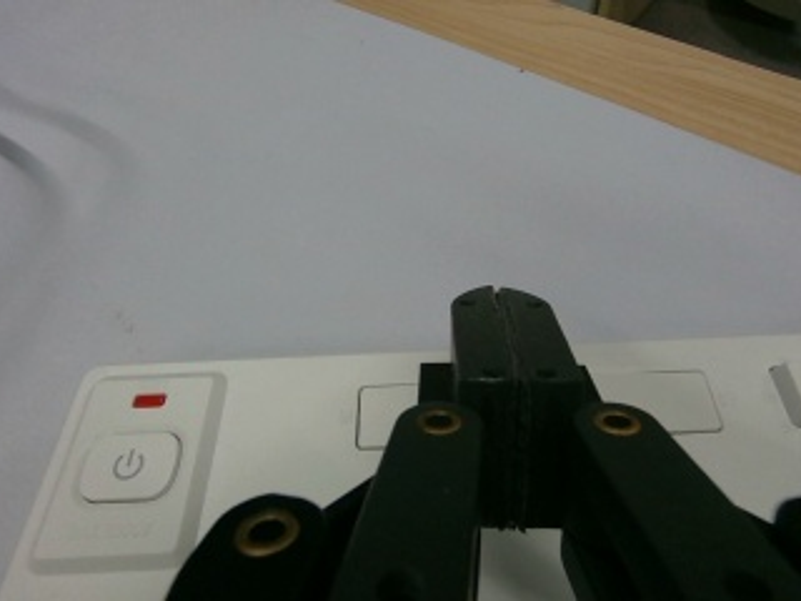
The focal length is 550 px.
**Question:** How far is the power button near (131,462) from where the picture was taken, in cm? Reply in plain English.
**Answer:** 10.5 cm or so.

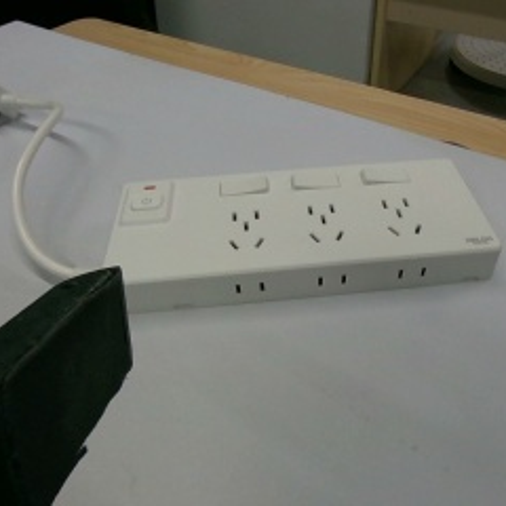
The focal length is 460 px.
**Question:** How far is the power strip near (323,230) from where the picture was taken, in cm? Reply in plain English.
**Answer:** 25.4 cm or so.

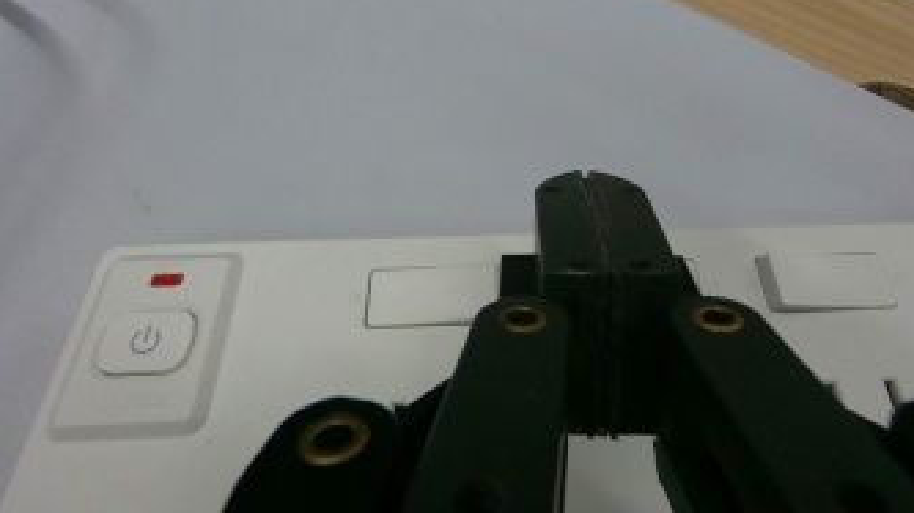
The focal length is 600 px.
**Question:** How far is the power button near (144,347) from where the picture was taken, in cm? Reply in plain English.
**Answer:** 12.0 cm or so.

